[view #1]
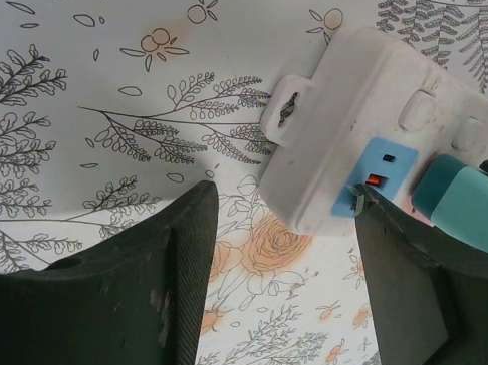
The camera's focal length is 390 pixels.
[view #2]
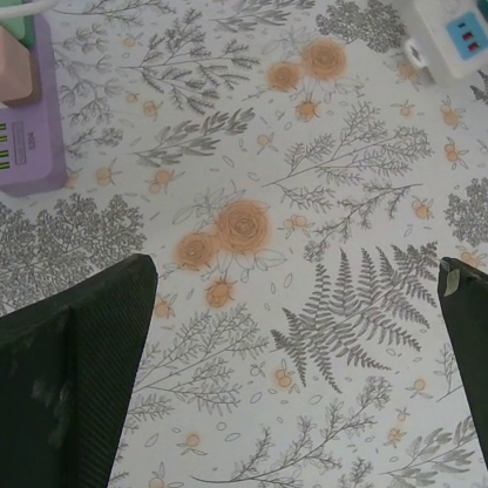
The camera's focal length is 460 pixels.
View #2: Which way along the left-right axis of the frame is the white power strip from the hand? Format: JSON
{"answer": "right"}

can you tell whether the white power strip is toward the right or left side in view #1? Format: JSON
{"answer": "right"}

